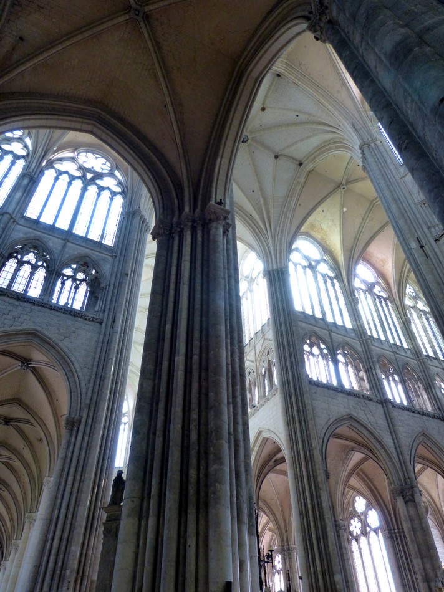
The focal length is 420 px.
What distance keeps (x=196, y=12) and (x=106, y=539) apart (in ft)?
33.4

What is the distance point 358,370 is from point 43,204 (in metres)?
13.5

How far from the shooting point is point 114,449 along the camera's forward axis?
994 centimetres

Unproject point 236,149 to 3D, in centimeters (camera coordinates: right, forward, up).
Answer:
(36, 1010, 354)

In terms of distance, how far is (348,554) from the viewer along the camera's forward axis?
14242 millimetres

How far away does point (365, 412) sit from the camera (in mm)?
15156

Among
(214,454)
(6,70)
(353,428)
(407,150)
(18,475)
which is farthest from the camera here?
(18,475)

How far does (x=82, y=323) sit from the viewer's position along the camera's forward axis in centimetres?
1185

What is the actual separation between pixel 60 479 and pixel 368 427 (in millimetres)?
10434

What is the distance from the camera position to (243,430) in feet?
20.2

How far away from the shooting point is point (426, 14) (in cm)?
390

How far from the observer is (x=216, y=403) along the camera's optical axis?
19.5ft

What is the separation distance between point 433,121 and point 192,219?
5.95 metres

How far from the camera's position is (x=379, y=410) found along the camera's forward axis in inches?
613

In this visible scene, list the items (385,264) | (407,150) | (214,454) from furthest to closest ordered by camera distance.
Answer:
(385,264), (214,454), (407,150)

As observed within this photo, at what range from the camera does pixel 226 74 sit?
989 cm

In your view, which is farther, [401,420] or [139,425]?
[401,420]

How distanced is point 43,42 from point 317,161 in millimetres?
11835

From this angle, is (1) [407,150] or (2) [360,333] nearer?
(1) [407,150]

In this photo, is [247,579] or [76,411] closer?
[247,579]

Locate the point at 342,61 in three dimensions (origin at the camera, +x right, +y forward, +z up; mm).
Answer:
(1572, 5430, 3058)

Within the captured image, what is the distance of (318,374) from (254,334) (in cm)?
384

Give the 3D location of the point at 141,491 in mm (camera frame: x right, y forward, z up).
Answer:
(-1051, 5469, -2573)
